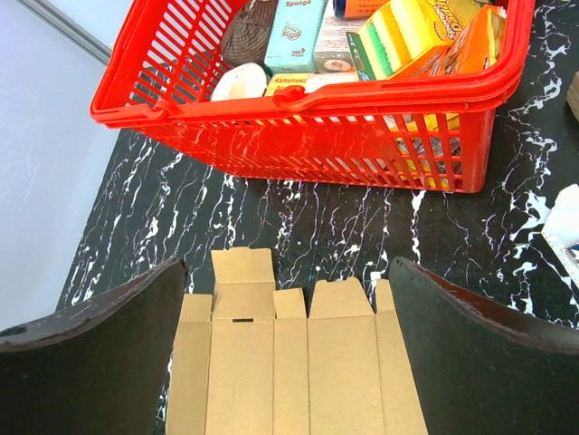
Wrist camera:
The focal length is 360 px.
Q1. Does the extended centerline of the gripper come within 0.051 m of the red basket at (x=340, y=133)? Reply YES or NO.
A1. NO

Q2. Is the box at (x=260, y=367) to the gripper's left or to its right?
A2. left

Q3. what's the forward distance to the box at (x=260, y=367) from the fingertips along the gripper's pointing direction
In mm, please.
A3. 74 mm

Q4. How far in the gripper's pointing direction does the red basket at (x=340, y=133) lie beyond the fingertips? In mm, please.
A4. 185 mm

